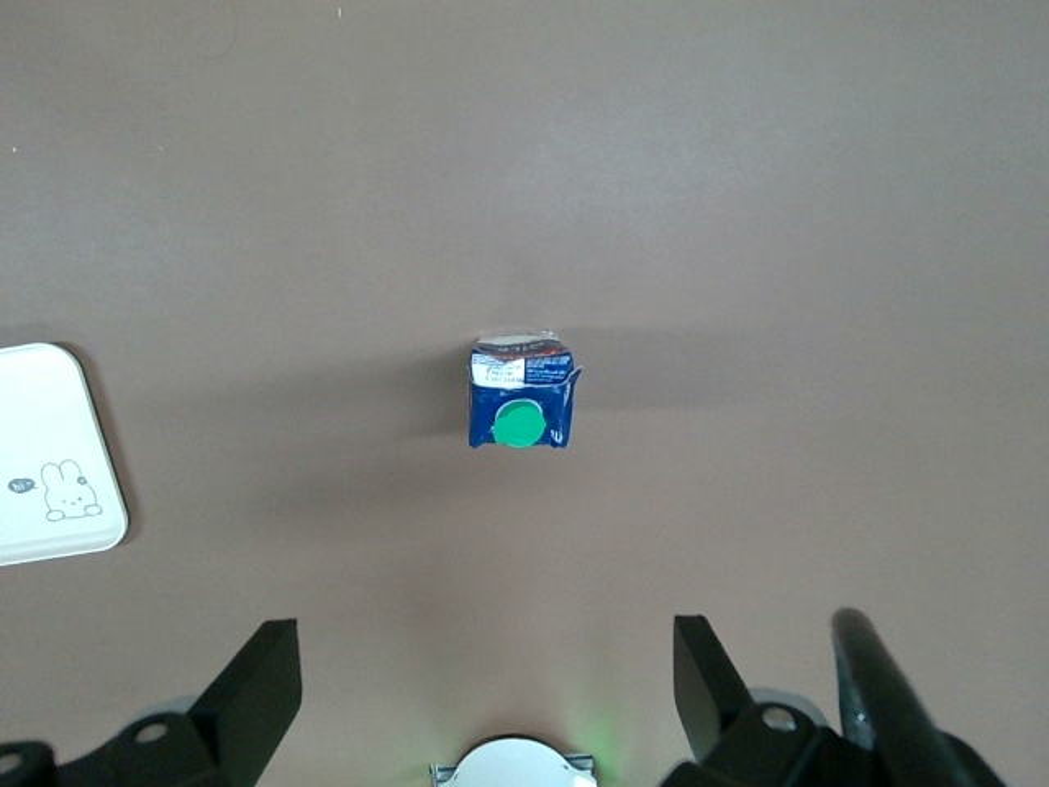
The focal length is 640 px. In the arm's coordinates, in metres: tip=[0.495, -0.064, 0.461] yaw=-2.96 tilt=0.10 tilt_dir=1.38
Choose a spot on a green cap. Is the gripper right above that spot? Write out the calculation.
Green cap: pixel (518, 427)
Going straight down, the gripper lands at: (522, 405)
Gap right in the picture ≈ -0.003 m
Gap up in the picture ≈ -0.015 m
Picture right, in the arm's axes = (cos(yaw), sin(yaw)) = (cos(-2.96), sin(-2.96)) = (-0.984, -0.181)
Picture up, in the arm's axes = (-sin(yaw), cos(yaw)) = (0.181, -0.984)
Move = gap right · picture right + gap up · picture up = -0.003 · (-0.984, -0.181) + (-0.015) · (0.181, -0.984) = (0.000, 0.015) m
Target = tip + move = (0.495, -0.064) + (0.000, 0.015) = (0.495, -0.049) m
Distance to move = √(0.000² + 0.015²) = 0.015 m
Lined up (within 0.02 m)? 0.015 < 0.02, so yes
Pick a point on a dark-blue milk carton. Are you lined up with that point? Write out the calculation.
Dark-blue milk carton: pixel (522, 373)
Going straight down, the gripper lands at: (522, 405)
Gap right in the picture ≈ 0.000 m
Gap up in the picture ≈ 0.020 m
Picture right, in the arm's axes = (cos(yaw), sin(yaw)) = (cos(-2.96), sin(-2.96)) = (-0.984, -0.181)
Picture up, in the arm's axes = (-sin(yaw), cos(yaw)) = (0.181, -0.984)
Move = gap right · picture right + gap up · picture up = 0.000 · (-0.984, -0.181) + 0.020 · (0.181, -0.984) = (0.004, -0.020) m
Target = tip + move = (0.495, -0.064) + (0.004, -0.020) = (0.499, -0.084) m
Distance to move = √(0.004² + (-0.020)²) = 0.02040 m
Lined up (within 0.02 m)? 0.02040 ≥ 0.02, so no
